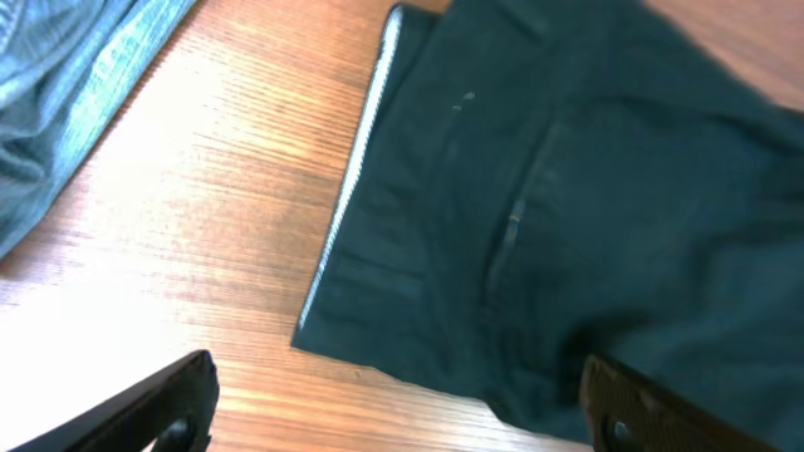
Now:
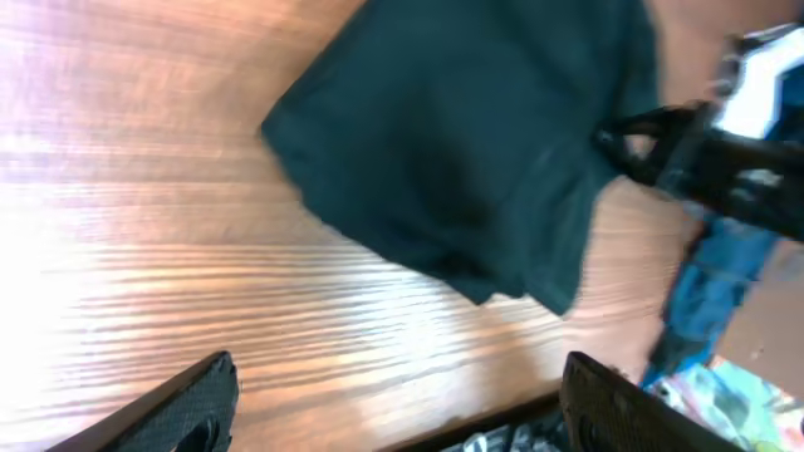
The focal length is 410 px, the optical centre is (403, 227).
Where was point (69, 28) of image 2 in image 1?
[287, 190]
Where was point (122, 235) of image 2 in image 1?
[272, 361]
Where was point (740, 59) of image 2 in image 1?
out of view
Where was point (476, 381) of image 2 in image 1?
out of view
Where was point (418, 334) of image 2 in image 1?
out of view
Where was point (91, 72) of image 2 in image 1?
[291, 223]
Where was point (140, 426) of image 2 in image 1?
on the gripper
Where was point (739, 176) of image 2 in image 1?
out of view
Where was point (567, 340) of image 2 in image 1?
out of view
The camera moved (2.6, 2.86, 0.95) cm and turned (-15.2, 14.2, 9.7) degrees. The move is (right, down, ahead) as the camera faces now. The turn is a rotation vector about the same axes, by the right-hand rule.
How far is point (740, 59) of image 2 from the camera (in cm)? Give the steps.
In image 1: out of view, so can't triangulate
Depth by eye ≈ 28.9 cm
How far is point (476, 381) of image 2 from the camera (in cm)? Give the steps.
In image 1: out of view, so can't triangulate
Depth by eye ≈ 43.2 cm
